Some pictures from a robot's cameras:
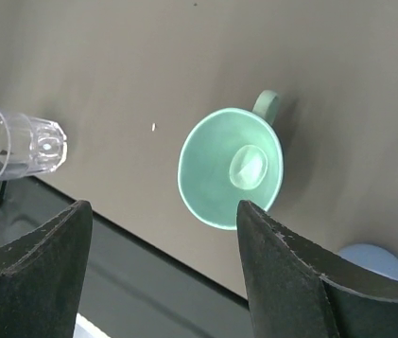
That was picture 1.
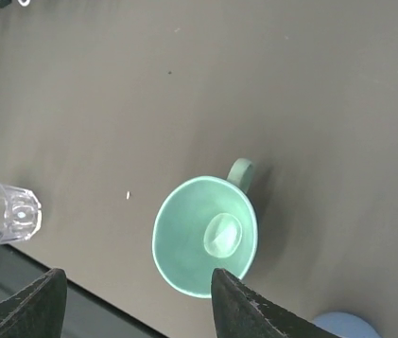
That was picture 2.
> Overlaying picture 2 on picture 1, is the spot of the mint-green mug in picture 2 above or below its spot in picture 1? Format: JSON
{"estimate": "below"}
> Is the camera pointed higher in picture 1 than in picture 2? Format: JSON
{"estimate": "no"}
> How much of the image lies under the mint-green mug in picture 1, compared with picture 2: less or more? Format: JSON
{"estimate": "more"}
